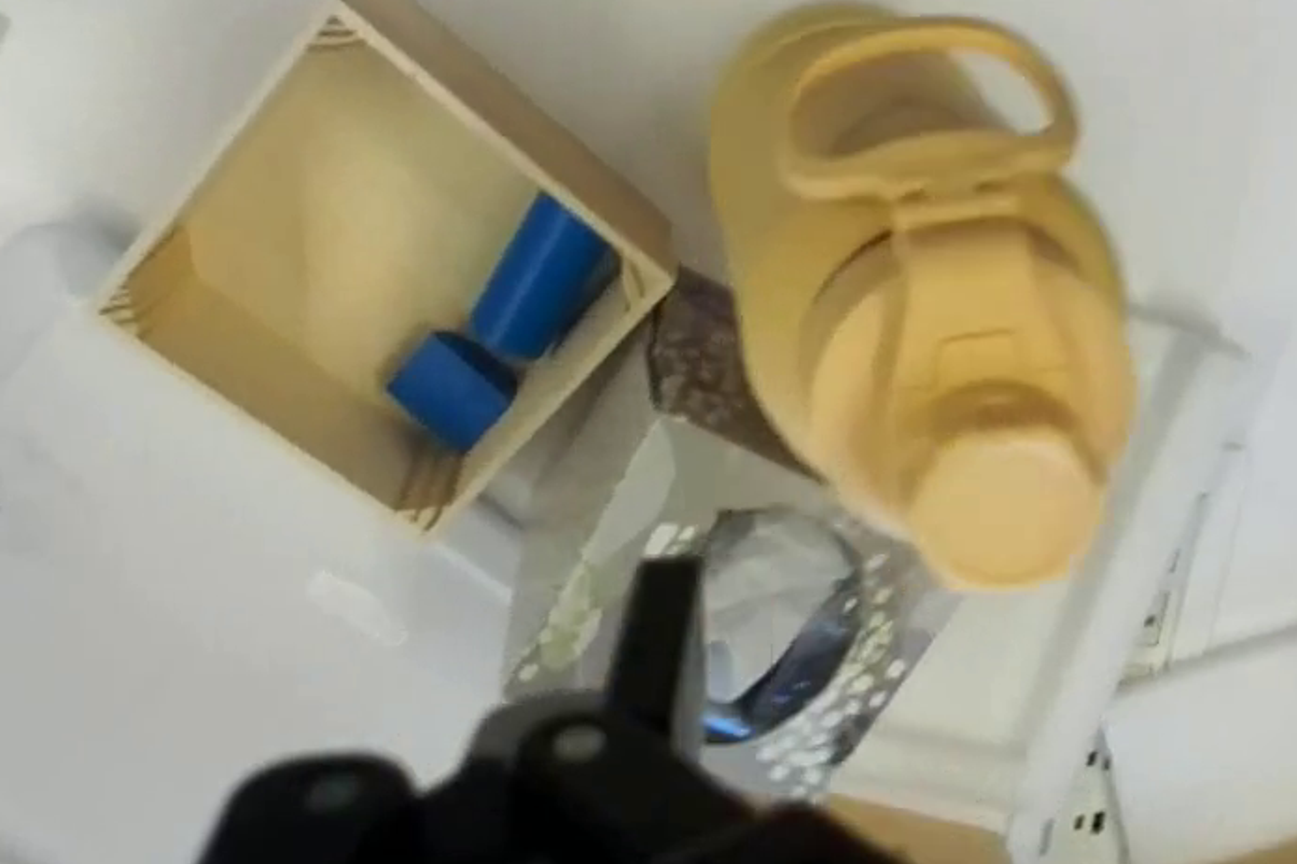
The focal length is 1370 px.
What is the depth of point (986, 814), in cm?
65.9
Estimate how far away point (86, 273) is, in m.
0.485
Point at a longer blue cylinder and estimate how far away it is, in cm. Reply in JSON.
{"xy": [542, 280], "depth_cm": 47.6}
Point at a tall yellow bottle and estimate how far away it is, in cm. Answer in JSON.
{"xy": [913, 280], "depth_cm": 28.5}
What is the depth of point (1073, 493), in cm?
28.0
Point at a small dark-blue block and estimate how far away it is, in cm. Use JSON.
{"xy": [450, 387], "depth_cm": 49.7}
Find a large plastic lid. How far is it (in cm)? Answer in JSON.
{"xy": [129, 579], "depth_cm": 53.8}
